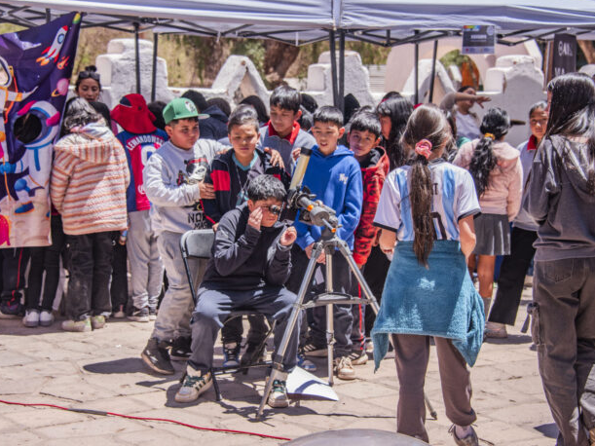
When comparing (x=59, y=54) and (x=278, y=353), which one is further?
(x=59, y=54)

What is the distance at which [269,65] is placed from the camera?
24.2 m

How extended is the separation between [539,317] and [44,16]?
675 centimetres

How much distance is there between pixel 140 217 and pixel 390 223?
352 cm

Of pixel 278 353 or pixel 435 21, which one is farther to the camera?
pixel 435 21

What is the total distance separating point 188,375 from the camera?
4956 mm

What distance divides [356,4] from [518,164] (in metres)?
1.95

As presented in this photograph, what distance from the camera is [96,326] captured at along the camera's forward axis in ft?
22.2

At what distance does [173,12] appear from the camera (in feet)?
21.6

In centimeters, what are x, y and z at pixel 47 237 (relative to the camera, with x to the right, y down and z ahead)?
(-200, 11, 667)

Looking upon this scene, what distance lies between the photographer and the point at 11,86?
6378 millimetres

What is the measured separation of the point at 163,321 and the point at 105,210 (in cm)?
141

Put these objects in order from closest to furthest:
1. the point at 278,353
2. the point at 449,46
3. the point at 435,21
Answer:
the point at 278,353, the point at 435,21, the point at 449,46

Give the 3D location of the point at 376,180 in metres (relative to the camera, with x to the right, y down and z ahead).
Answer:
(0.56, -0.30, 5.87)

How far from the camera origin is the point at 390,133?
6.32m

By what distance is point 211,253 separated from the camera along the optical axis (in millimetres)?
5129

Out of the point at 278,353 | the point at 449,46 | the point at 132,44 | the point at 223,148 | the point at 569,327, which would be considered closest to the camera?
the point at 569,327

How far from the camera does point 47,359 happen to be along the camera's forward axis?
5808mm

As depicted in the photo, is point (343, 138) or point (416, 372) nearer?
point (416, 372)

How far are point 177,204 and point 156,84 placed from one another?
5.98m

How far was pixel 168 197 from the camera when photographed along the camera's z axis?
5639 millimetres

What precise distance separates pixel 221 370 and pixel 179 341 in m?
0.89

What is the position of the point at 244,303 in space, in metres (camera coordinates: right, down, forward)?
(-0.32, 0.48, 5.03)
